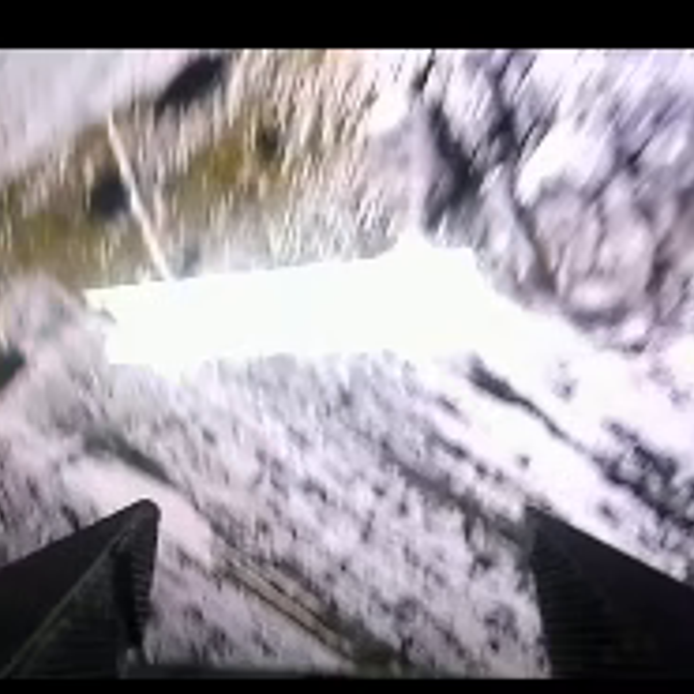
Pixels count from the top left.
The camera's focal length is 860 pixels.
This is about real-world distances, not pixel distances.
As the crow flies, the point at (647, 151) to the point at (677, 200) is 20 mm.
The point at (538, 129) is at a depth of 320 mm.
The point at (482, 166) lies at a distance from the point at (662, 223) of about 67 mm.
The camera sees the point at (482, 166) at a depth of 330 mm.
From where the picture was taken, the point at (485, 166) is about 329 mm away.
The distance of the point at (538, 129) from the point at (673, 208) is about 55 mm.
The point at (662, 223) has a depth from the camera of 313 mm.
